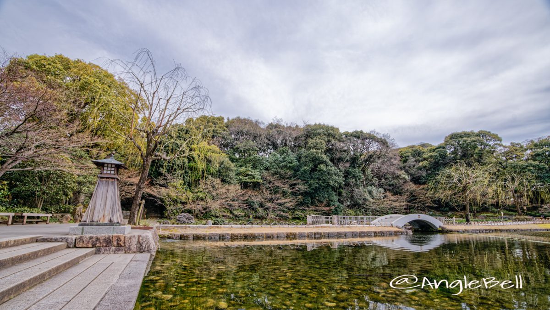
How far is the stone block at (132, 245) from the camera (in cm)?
491.4
